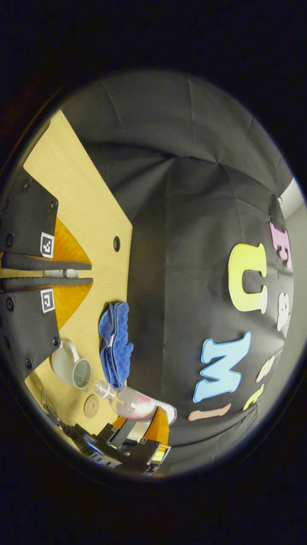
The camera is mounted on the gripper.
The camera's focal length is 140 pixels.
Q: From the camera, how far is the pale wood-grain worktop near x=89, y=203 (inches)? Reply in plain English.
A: Roughly 11 inches from the viewpoint.
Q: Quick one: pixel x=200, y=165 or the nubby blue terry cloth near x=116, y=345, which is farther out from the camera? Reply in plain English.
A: pixel x=200, y=165
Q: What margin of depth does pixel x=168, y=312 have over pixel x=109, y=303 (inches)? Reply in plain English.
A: Pixel x=168, y=312 is 4 inches farther back.
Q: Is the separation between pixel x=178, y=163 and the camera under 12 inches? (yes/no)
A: No.
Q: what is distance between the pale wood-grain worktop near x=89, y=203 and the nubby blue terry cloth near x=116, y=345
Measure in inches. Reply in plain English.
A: Close to 17 inches.
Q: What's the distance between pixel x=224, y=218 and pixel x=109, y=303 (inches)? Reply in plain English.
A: Straight line: 25 inches.
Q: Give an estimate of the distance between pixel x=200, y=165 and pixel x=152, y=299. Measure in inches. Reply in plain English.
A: It comes to 30 inches.
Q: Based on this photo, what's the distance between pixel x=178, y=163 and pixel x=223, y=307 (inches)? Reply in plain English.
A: Approximately 30 inches.
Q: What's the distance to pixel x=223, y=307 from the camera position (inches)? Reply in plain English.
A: 20 inches or so.
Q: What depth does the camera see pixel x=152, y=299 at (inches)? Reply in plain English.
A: The camera is 22 inches from pixel x=152, y=299.
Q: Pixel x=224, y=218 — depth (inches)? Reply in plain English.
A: Its depth is about 20 inches.
